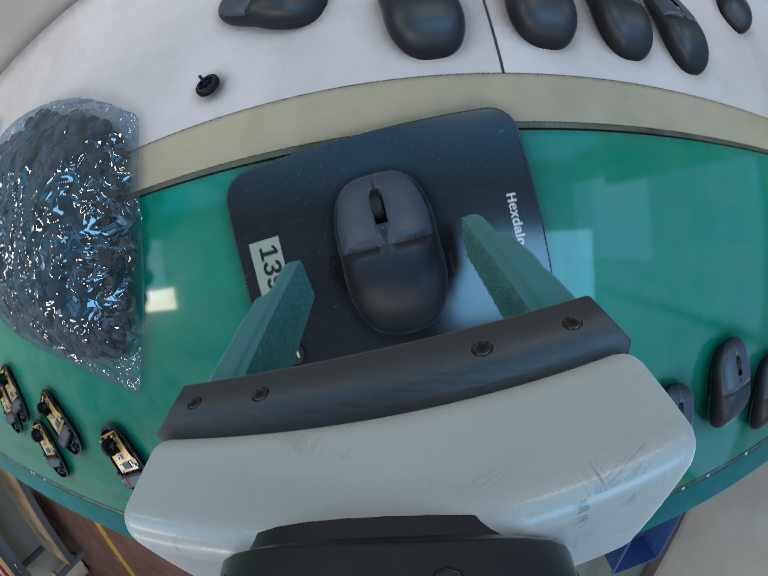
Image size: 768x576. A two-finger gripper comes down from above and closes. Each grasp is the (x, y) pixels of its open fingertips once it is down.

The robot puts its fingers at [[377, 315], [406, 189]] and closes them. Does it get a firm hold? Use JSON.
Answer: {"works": false, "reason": "too_narrow"}

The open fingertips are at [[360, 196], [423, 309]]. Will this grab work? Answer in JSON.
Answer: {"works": false, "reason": "too_narrow"}

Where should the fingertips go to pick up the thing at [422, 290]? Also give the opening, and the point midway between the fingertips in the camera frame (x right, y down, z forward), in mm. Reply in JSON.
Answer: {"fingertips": [[329, 268], [455, 238]], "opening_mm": 84, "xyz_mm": [5, -22, 221]}

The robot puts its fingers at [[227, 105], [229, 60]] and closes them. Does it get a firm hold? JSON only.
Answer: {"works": false, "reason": "slips"}

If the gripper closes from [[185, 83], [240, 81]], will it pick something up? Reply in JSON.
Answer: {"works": true}

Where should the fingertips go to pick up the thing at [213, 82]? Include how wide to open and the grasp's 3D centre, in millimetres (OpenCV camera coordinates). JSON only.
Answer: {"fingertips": [[195, 107], [226, 66]], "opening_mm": 44, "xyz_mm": [-147, -170, 230]}

